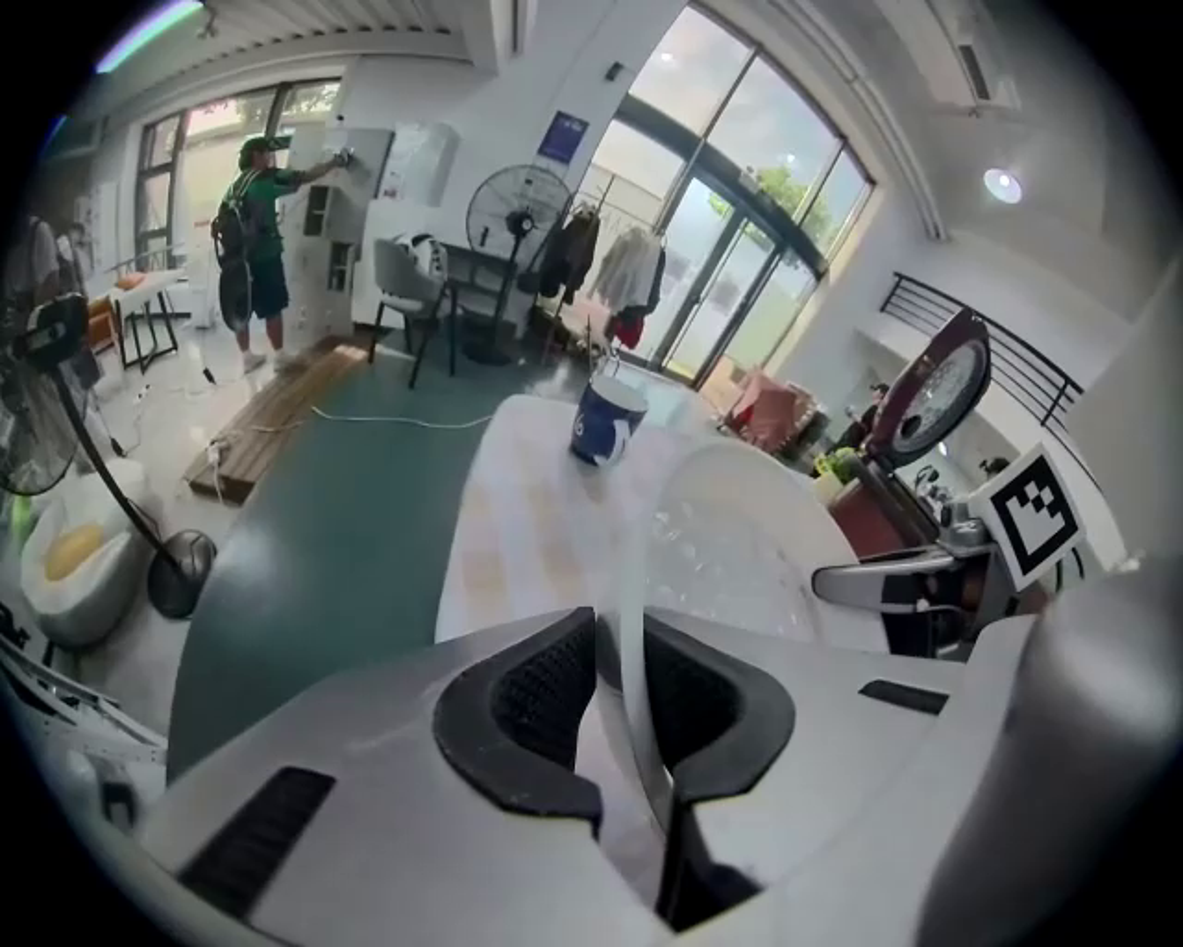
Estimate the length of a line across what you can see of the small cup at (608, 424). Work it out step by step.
Real span ~ 6.7 cm
Edges: (578, 409), (631, 436)
Span in the image = sqrt((631 - 578)**2 + (436 - 409)**2) = 59 px
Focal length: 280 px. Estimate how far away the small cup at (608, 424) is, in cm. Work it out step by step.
Distance from the camera = focal length * real span / span in the image = 280 * 6.7 / 59 = 31.8 cm
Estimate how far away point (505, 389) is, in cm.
181.1
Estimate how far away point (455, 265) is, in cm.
192.3
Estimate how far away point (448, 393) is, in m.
1.518
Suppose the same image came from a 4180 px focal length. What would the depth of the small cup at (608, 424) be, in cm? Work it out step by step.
Distance from the camera = focal length * real span / span in the image = 4180 * 6.7 / 59 = 474.7 cm
